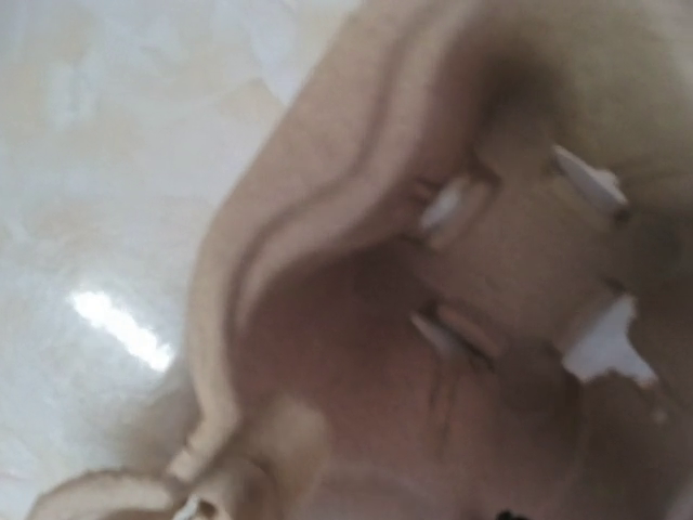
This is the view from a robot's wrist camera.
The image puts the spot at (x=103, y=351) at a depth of 133 millimeters.
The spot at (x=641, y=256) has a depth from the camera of 106 millimeters.
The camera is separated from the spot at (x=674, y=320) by 99 millimeters.
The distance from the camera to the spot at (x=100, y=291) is 129 millimeters.
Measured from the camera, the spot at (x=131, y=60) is 114 millimeters away.
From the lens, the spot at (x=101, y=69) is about 115 millimeters away.
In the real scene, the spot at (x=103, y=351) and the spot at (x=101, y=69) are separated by 69 millimeters, point to point.
